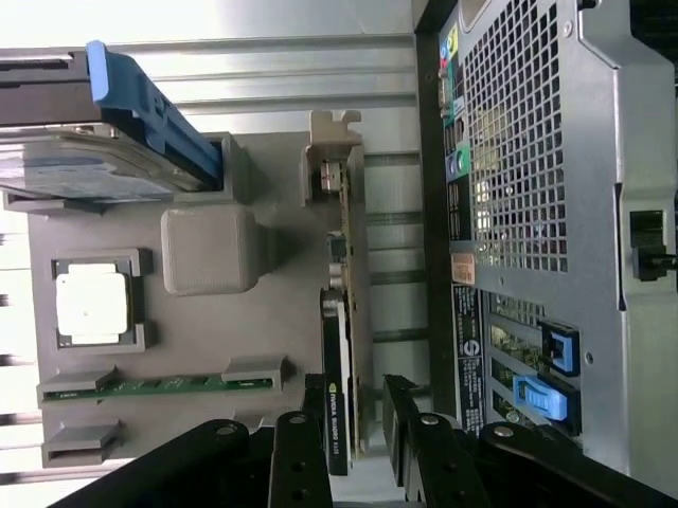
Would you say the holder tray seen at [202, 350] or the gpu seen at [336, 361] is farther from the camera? holder tray
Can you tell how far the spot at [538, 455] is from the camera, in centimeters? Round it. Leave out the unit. 9
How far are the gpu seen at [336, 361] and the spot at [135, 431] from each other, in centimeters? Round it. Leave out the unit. 16
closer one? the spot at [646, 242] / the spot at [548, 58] spot at [646, 242]
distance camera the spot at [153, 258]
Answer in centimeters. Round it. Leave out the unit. 27
